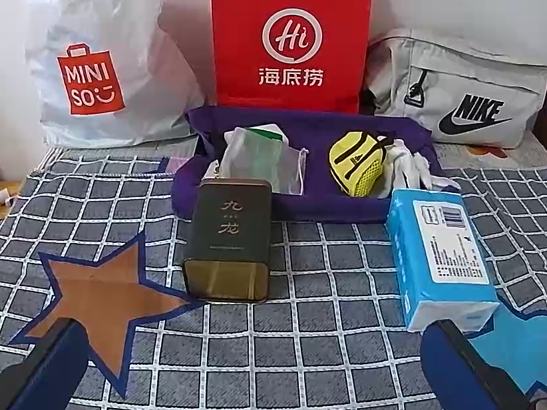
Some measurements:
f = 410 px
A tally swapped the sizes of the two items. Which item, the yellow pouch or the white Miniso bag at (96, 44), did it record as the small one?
the white Miniso bag

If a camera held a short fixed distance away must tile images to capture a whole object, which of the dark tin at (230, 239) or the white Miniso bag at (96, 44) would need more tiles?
the white Miniso bag

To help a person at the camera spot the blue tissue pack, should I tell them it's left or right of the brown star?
right

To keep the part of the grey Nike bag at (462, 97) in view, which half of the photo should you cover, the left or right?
left

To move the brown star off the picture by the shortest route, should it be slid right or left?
left

